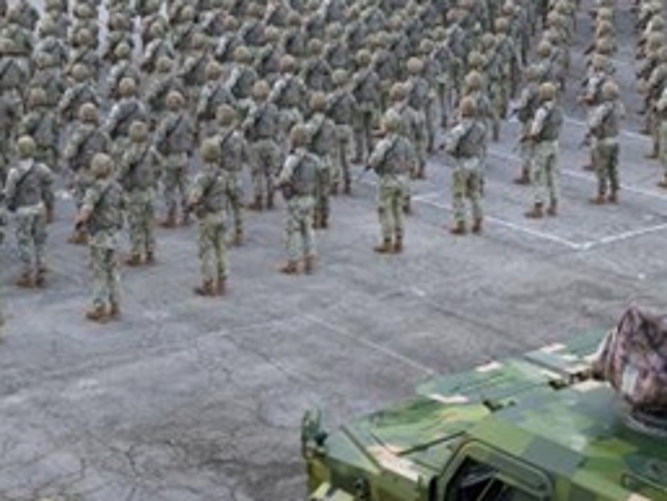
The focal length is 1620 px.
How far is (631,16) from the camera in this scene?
30747 mm

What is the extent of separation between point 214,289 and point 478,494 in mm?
7518

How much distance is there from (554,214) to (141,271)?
15.0 feet

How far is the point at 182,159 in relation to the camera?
16803 mm

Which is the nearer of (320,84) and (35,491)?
(35,491)

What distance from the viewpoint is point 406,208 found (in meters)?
17.0

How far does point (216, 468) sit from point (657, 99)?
31.5 ft

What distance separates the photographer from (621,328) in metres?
7.73

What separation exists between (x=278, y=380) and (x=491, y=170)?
7598 millimetres

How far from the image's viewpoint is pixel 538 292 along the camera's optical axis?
574 inches

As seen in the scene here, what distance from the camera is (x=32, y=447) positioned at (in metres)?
11.2

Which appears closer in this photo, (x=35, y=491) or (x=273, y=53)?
(x=35, y=491)

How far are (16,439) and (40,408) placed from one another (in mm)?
613

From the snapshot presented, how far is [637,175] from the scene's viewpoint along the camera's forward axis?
19052 millimetres

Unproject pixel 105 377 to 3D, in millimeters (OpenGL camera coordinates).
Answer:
(-1760, -979, -12581)

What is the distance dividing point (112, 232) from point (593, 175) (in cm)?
695

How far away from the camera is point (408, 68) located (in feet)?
60.6

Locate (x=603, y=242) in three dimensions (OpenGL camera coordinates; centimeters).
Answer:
(270, 8, -1615)

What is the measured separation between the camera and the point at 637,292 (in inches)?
571

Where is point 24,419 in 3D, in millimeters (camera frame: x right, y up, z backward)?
(-2213, -1208, -11713)
